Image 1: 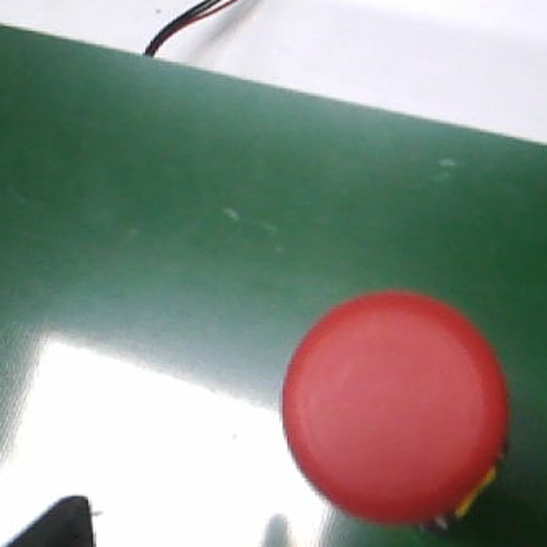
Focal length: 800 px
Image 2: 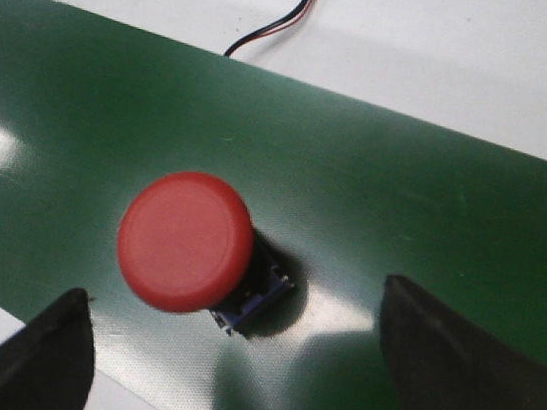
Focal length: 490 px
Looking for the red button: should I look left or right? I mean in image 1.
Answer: right
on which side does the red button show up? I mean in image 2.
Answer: left
